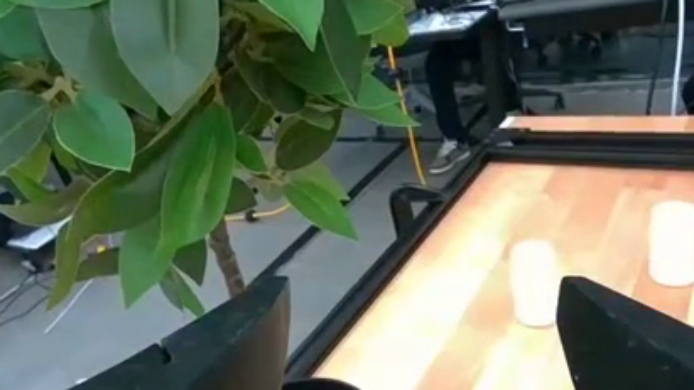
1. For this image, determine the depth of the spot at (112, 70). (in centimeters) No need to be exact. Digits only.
13
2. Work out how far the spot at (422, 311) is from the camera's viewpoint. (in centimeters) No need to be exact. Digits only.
56
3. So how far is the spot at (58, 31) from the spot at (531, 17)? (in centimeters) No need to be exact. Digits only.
114
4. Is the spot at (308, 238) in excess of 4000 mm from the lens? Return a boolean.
False
